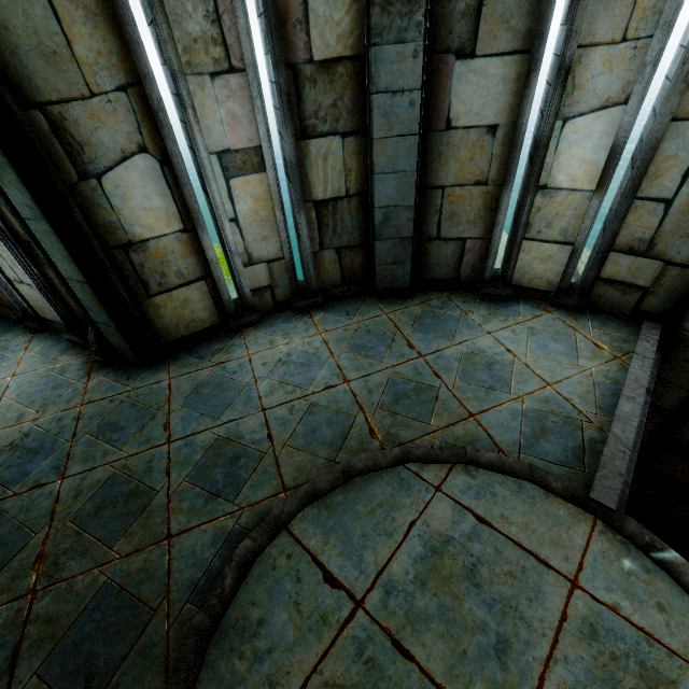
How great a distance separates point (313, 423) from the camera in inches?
134

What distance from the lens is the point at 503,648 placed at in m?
2.07

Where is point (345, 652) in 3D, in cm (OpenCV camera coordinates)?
(0, 189, 211)

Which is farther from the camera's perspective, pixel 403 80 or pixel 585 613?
pixel 403 80

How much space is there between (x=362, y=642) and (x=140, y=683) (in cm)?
136

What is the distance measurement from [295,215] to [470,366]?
2790mm

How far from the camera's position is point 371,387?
146 inches

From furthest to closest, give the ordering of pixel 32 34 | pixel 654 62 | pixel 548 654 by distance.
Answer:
1. pixel 654 62
2. pixel 32 34
3. pixel 548 654

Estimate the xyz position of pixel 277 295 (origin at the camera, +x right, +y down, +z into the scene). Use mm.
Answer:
(-923, -672, 4727)

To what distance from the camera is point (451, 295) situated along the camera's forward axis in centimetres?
490

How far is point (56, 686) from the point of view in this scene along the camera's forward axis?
2.10m

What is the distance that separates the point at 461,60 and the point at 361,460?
387cm

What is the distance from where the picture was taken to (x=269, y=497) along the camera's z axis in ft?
9.46

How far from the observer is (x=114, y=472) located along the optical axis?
3.18m

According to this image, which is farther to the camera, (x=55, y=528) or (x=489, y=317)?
(x=489, y=317)

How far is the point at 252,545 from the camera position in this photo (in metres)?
2.59

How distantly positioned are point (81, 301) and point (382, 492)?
374 cm

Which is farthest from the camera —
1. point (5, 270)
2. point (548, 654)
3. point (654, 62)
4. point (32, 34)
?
point (5, 270)

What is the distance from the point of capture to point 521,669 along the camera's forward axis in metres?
2.00

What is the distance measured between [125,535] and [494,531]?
9.41ft

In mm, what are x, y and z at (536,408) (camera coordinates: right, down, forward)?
(1870, 623, 3352)

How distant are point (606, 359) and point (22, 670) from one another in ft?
18.0

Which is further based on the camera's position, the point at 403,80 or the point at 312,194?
the point at 312,194
